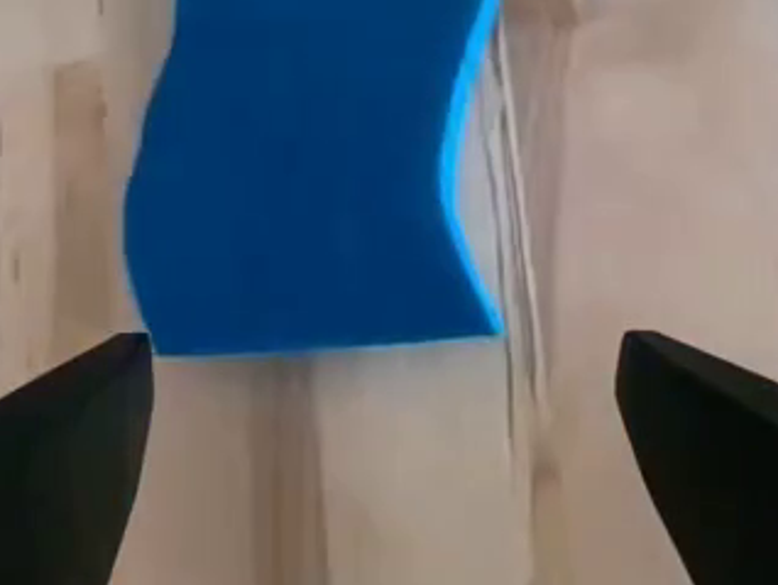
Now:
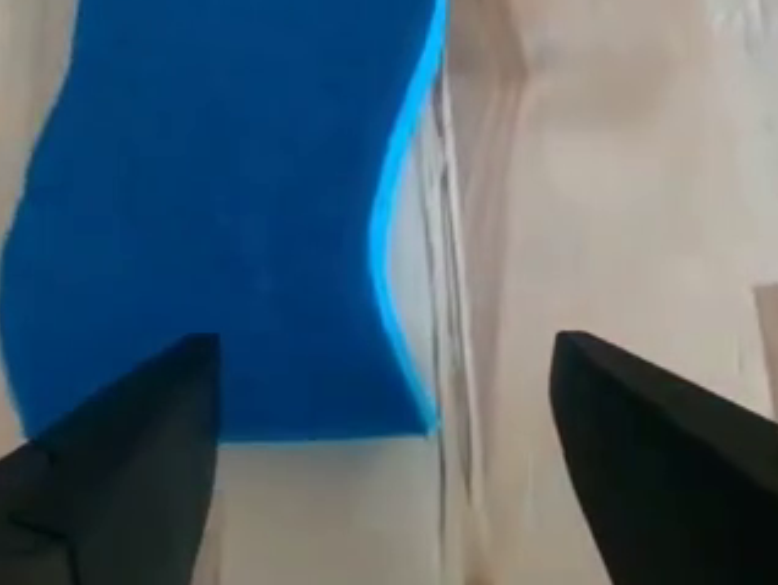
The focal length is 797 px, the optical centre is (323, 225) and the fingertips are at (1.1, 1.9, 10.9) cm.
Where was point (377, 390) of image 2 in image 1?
[450, 301]
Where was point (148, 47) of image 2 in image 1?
[241, 18]
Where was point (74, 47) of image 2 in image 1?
[176, 23]
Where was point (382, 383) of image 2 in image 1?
[454, 295]
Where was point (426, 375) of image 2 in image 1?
[493, 293]
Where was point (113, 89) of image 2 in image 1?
[213, 56]
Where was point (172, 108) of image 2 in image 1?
[264, 71]
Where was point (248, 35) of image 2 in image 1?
[326, 3]
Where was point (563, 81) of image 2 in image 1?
[610, 25]
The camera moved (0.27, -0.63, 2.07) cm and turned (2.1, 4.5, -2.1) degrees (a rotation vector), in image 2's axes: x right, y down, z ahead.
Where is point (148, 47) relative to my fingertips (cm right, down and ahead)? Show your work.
Match in image 1: (241, 18)
Lens distortion: small
With the camera's turn undone = (241, 18) rotated by (-2.1, -4.5, 2.1) degrees = (185, 43)
Disparity in x = 185 - 148 = 37 px
Pixels from centre = 185 - 323 = -138 px
Depth = (focal length * move right - pixels from centre * move ahead) / disparity = (797 * 0.27 - (-138) * 2.07) / 37 = (215.19 - (-285.66)) / 37 = 500.85 / 37 = 13.5 cm
Right of the camera = (x - centre x) * depth / focal length = (148 - 323) * 13.5 / 797 = -3.0 cm
Down from the camera = (y - centre y) * depth / focal length = (47 - 225) * 13.5 / 797 = -3.0 cm
Offset = (right, down, depth) - fingertips = (-3.0, -3.0, 13.5) - (1.1, 1.9, 10.9) = (-4.1, -4.9, 2.6) cm
Is that point where the fingertips would close? no
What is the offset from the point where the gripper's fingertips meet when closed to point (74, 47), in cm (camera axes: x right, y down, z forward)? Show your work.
Match in image 1: (176, 23)
Lens distortion: small
With the camera's turn undone = (176, 23) rotated by (-2.1, -4.5, 2.1) degrees = (119, 44)
Disparity in x = 119 - 74 = 45 px
Pixels from centre = 119 - 323 = -204 px
Depth = (focal length * move right - pixels from centre * move ahead) / disparity = (797 * 0.27 - (-204) * 2.07) / 45 = (215.19 - (-422.28)) / 45 = 637.47 / 45 = 14.2 cm
Right of the camera = (x - centre x) * depth / focal length = (74 - 323) * 14.2 / 797 = -4.4 cm
Down from the camera = (y - centre y) * depth / focal length = (47 - 225) * 14.2 / 797 = -3.2 cm
Offset = (right, down, depth) - fingertips = (-4.4, -3.2, 14.2) - (1.1, 1.9, 10.9) = (-5.5, -5.1, 3.3) cm
Is that point where the fingertips would close? no
